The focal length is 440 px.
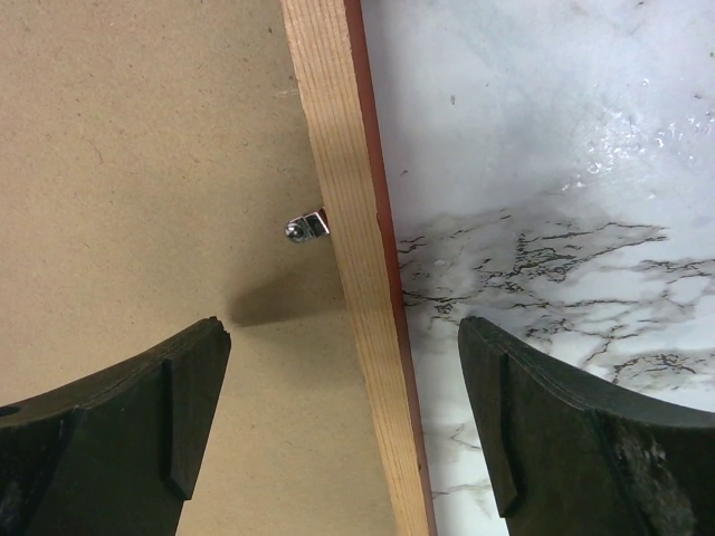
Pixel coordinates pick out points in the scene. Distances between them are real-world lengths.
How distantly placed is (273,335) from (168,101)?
87mm

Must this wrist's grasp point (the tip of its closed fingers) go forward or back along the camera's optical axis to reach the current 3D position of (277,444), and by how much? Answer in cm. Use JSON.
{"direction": "forward", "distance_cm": 4.9}

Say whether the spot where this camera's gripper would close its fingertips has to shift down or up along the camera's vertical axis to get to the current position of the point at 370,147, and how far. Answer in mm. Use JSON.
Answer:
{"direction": "up", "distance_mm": 51}

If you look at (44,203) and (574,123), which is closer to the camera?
(574,123)

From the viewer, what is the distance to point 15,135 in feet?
0.471

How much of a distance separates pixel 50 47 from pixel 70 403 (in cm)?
10.9

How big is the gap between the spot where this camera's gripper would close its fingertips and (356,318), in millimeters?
14

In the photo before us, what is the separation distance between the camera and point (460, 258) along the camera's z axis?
0.455ft

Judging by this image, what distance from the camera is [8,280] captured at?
0.178 m

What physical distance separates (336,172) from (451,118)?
34 mm

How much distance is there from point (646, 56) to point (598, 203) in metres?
0.037

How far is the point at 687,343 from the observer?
138mm

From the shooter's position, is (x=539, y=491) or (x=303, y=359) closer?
(x=539, y=491)

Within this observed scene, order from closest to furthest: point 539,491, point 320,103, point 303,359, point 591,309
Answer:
point 539,491, point 320,103, point 591,309, point 303,359

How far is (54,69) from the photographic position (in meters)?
0.130

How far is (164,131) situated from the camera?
134 mm

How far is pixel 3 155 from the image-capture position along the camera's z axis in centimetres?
14.8

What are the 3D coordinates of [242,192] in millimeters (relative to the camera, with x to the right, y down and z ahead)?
(-37, -25, 139)

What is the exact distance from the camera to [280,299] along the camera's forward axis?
15.8cm

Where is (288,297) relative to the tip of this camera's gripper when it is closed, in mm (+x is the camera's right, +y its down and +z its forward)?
(-19, -10, 7)

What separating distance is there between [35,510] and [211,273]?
100mm

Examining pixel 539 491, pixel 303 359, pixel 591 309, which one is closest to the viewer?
pixel 539 491

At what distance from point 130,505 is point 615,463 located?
0.088 metres

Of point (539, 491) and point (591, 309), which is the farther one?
point (591, 309)

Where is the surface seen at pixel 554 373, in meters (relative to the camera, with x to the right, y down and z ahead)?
(0.041, 0.022, 0.092)

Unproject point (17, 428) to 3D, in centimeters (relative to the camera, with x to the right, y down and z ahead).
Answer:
(-4.8, 2.2, 6.0)

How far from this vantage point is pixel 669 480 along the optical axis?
5.3 centimetres
